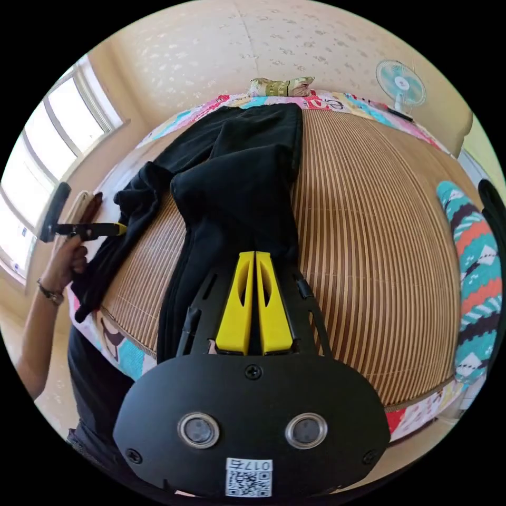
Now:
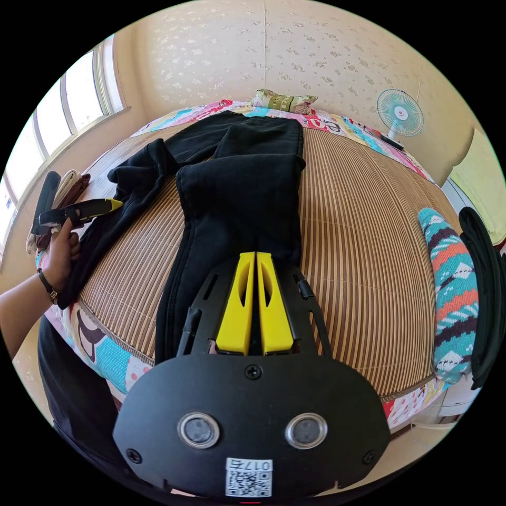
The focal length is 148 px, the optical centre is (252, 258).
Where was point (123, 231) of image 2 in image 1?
[134, 242]
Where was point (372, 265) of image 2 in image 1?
[384, 254]
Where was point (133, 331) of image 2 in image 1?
[146, 332]
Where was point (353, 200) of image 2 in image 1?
[361, 180]
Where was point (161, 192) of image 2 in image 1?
[165, 201]
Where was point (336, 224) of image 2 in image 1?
[341, 211]
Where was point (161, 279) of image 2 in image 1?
[168, 284]
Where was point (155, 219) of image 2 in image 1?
[161, 228]
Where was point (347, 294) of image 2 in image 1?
[353, 291]
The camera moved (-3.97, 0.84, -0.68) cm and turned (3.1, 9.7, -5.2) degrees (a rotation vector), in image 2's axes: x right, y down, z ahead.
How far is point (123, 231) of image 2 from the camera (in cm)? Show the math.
Same point in image 1: (134, 242)
Lens distortion: too large to triangulate
Depth ≈ 24.3 cm
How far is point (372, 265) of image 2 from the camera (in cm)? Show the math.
Same point in image 1: (384, 254)
Lens distortion: too large to triangulate
Depth ≈ 20.1 cm
